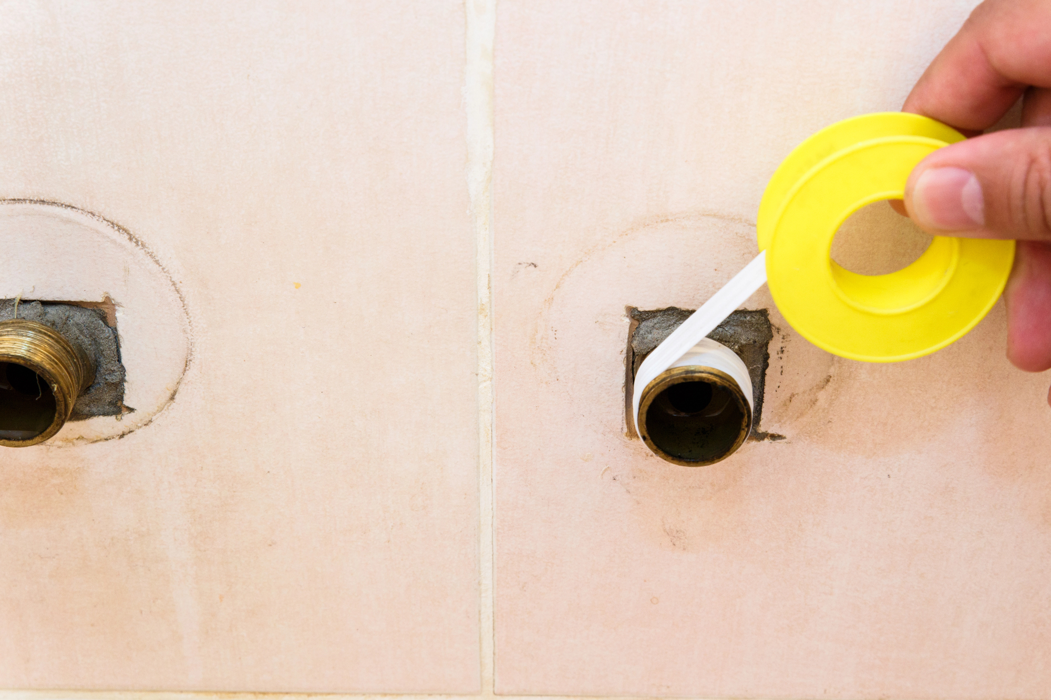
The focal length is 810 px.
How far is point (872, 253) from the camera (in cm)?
15.1
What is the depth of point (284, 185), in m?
0.152
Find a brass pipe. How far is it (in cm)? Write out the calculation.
Location: (693, 415)
Edges: (639, 414), (750, 416)
Apparent span = sqrt((750 - 639)**2 + (416 - 414)**2) = 111 px
Physical span ~ 2.1 cm
Depth = focal length * physical span / apparent span = 810 * 2.1 / 111 = 15.3 cm
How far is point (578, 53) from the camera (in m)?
0.144
